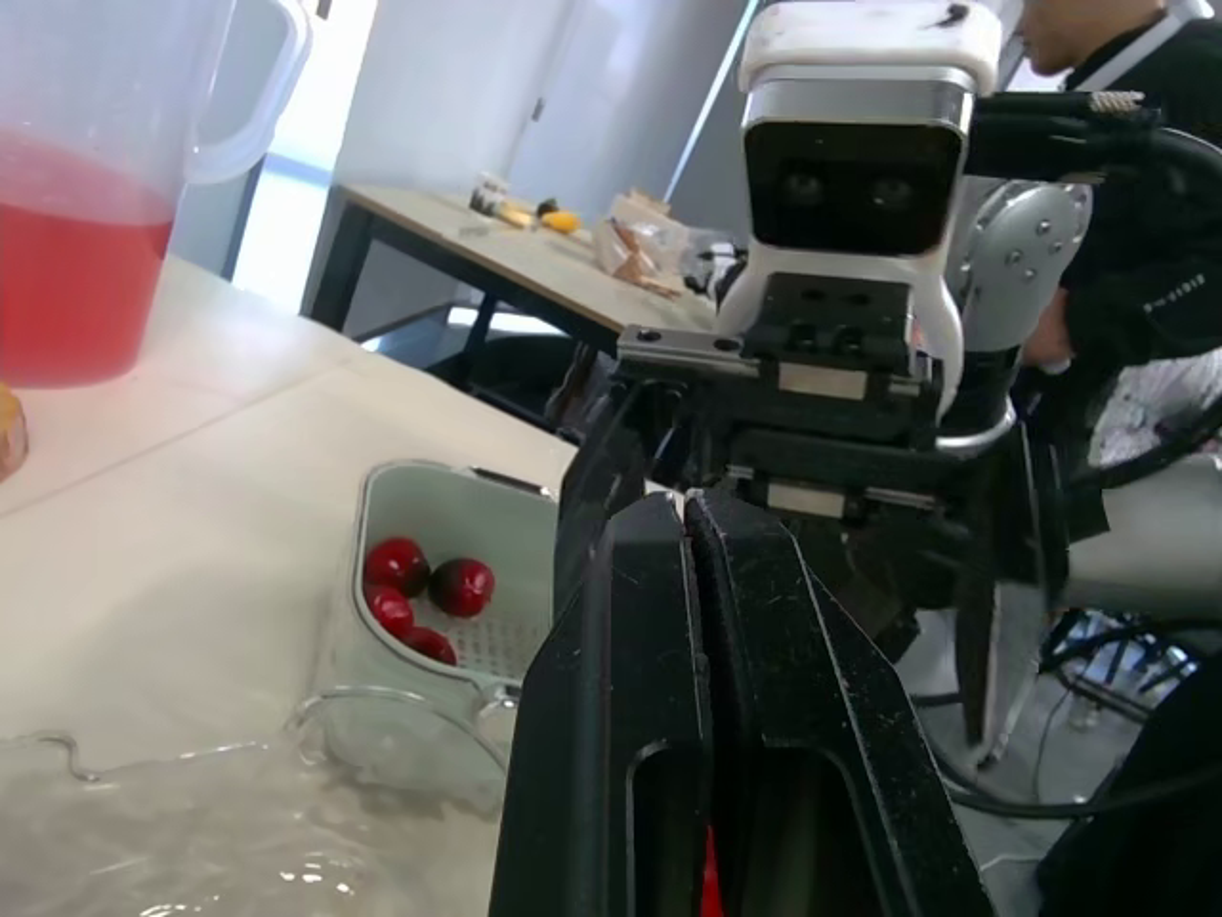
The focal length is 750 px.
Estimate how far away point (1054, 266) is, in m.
0.23
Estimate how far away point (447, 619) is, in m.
0.37
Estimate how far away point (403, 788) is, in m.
0.29
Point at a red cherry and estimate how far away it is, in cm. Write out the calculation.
Pixel: (461, 587)
Opposite edges: (430, 588), (493, 588)
Apparent size = 493 - 430 = 63 px
Actual size ≈ 3.1 cm
Distance from the camera = focal length × actual size / apparent size = 750 × 3.1 / 63 = 36.9 cm
